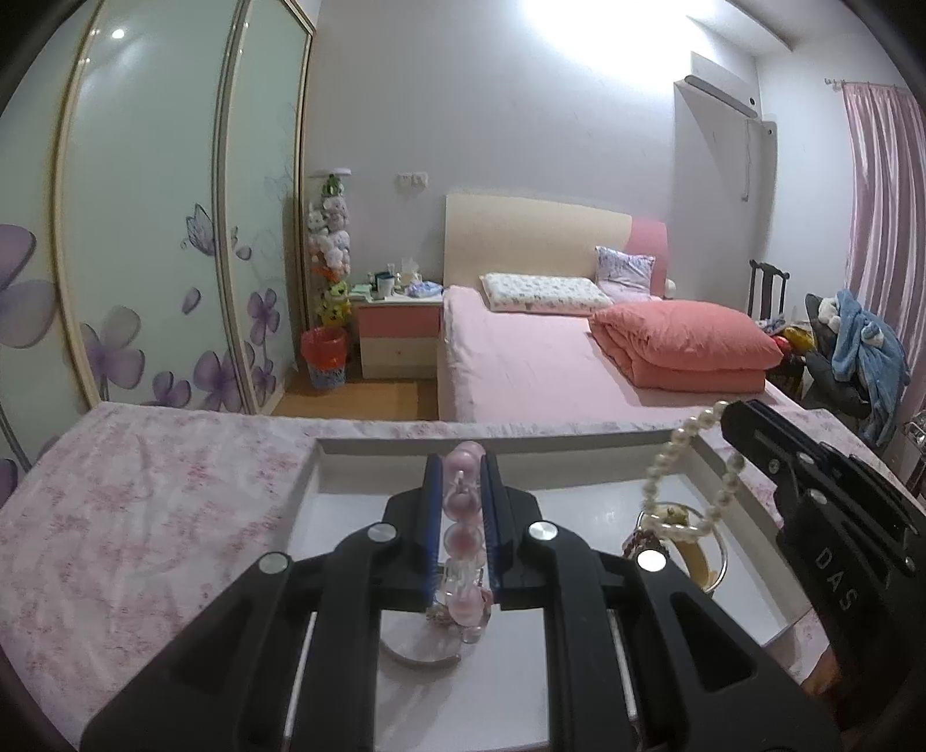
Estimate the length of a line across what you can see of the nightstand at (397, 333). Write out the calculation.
True size ≈ 46.0 cm
Edge pixels: (397, 294), (398, 378)
Size in pixels = √((398 - 397)² + (378 - 294)²) = 84 px
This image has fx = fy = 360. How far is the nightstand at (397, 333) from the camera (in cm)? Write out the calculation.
Depth = focal length · true size / size in pixels = 360 · 46.0 / 84 = 197.1 cm
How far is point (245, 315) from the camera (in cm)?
133.8
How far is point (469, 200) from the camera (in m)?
1.850
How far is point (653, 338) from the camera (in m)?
1.007
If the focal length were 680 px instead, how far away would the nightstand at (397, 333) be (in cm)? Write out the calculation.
Depth = focal length · true size / size in pixels = 680 · 46.0 / 84 = 372.4 cm
